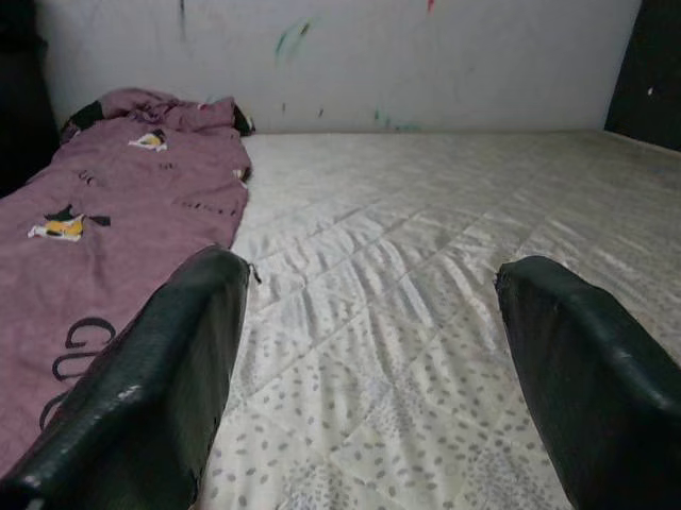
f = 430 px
| 3D dist the surface at (430, 409) to the surface at (238, 30) | 1237 millimeters. |
| the surface at (283, 152) observed depth | 1182 millimeters. |
| nearer to lens (the surface at (611, 364) / the surface at (238, 30)) | The surface at (611, 364). |
